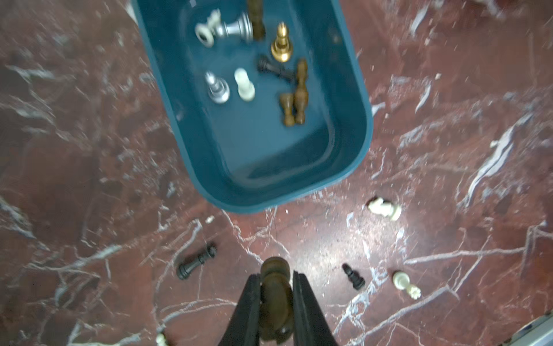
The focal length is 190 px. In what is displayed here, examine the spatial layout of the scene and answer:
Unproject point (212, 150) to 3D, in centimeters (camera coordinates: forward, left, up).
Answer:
(21.8, 7.2, 2.3)

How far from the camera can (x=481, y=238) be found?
0.23m

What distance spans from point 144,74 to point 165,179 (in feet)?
0.39

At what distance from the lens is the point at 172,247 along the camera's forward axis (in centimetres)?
23.2

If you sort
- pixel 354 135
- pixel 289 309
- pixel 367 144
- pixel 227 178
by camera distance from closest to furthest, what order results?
pixel 289 309 < pixel 367 144 < pixel 354 135 < pixel 227 178

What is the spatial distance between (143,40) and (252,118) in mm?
115

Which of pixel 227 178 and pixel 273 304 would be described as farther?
pixel 227 178

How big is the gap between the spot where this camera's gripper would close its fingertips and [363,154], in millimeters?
121

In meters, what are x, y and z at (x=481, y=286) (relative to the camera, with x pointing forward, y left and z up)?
(0.233, -0.248, -0.129)

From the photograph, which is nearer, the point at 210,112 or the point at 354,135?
the point at 354,135

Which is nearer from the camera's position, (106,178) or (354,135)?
(354,135)

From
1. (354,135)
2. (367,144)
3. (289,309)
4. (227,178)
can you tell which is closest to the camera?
(289,309)

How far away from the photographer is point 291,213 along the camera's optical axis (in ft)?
0.76

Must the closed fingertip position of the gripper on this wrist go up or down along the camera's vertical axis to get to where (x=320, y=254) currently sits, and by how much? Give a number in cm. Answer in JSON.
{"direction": "down", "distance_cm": 4.2}

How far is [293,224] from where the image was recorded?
0.23 metres

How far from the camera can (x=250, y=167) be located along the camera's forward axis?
0.23 metres

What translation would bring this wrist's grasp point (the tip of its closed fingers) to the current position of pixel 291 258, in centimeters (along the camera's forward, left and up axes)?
(13.7, -1.8, -4.6)

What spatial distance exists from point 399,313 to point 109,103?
421mm

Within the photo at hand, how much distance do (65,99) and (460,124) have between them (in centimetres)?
47.3

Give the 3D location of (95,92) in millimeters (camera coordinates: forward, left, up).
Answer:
(230, 216, 88)

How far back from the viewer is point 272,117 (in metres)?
0.23

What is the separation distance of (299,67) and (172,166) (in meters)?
0.18

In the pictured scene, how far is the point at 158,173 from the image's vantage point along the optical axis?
231 millimetres

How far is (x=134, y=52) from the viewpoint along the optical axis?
0.754ft

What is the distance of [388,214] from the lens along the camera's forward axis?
222 millimetres

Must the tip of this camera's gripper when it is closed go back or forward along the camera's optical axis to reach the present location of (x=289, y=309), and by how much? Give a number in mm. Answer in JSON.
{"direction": "back", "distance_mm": 23}

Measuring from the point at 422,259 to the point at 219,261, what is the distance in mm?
244
